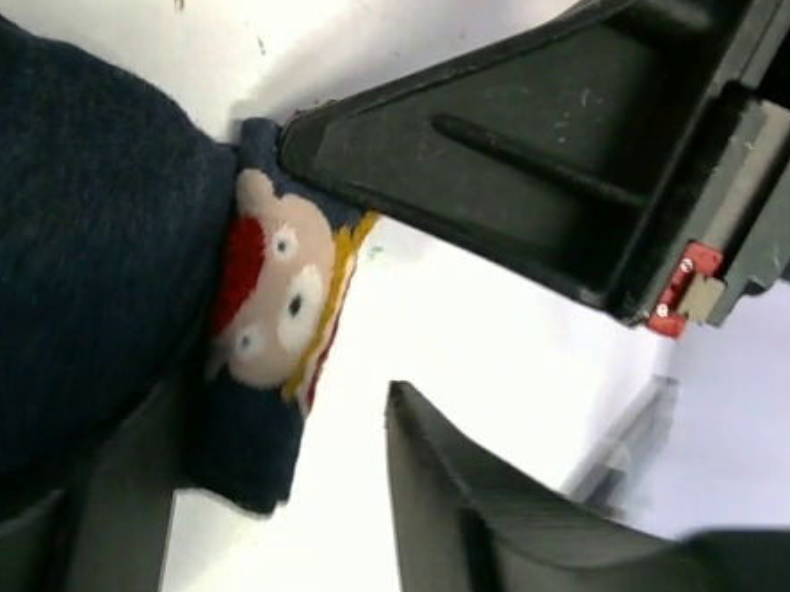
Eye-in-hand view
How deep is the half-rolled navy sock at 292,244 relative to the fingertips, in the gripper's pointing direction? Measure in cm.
2.6

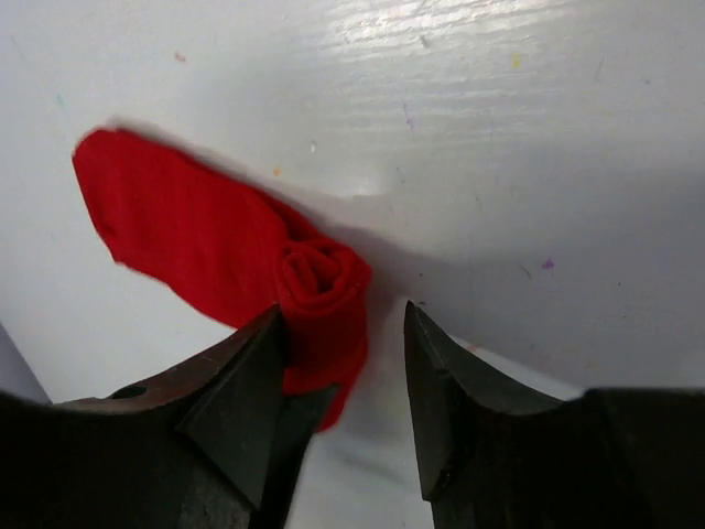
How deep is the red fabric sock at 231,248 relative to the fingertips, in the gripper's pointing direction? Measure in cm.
3.8

